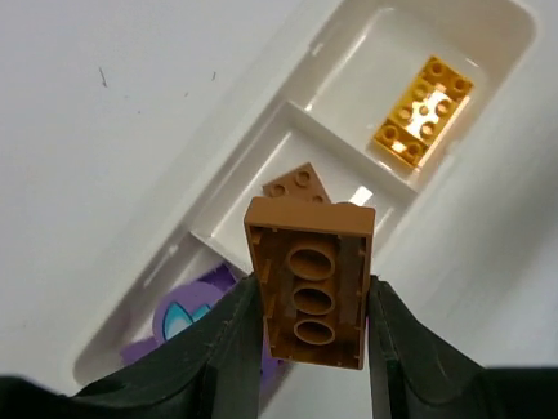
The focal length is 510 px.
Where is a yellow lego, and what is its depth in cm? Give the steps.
Pixel: (436, 94)
Edge pixels: (393, 155), (454, 71)
Size in the image = √((454 − 393)² + (155 − 71)²) = 104 px
Actual size ≈ 6.1 cm
Distance from the camera = focal length × actual size / size in the image = 510 × 6.1 / 104 = 29.9 cm
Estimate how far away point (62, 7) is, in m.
0.31
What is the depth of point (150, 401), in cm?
6.2
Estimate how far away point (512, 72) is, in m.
0.25
